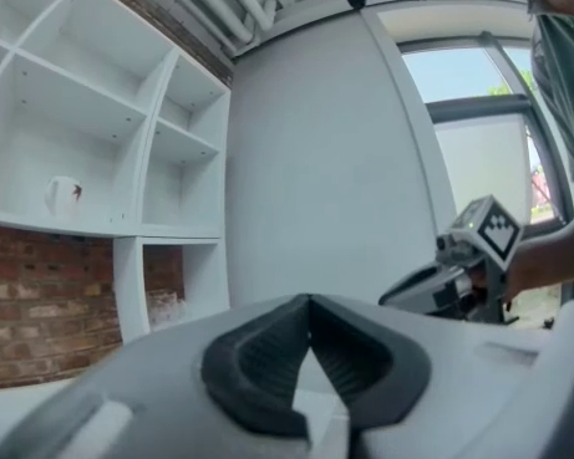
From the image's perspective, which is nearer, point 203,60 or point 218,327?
point 218,327

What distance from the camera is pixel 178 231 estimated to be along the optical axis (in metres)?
0.50

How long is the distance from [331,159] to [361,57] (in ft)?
2.14

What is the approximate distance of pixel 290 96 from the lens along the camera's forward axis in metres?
0.91

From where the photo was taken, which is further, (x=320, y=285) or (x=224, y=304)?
(x=320, y=285)

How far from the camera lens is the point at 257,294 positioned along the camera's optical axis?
965 millimetres

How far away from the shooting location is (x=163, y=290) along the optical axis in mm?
711

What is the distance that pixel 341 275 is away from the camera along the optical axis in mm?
777

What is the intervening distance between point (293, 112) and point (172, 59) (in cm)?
64.3

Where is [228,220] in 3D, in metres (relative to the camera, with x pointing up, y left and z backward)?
(0.046, 0.335, -1.062)

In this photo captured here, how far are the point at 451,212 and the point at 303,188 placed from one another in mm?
644

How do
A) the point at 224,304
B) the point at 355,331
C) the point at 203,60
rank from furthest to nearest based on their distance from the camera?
the point at 203,60, the point at 224,304, the point at 355,331

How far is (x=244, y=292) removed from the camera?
99.9 centimetres

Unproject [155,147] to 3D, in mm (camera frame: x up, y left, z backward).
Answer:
(273, 471, -554)

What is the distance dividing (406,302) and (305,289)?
0.68 meters

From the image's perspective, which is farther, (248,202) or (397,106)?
(248,202)

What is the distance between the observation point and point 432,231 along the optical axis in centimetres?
61.8

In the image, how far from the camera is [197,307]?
2.231 feet

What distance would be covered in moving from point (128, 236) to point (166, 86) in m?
0.45

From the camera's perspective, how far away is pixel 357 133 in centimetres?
74.8

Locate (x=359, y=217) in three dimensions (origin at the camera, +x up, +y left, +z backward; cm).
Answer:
(4.8, -30.0, -74.8)

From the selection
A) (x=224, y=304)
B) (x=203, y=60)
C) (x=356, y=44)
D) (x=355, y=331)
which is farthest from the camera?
(x=203, y=60)

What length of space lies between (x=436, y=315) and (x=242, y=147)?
114.0 centimetres
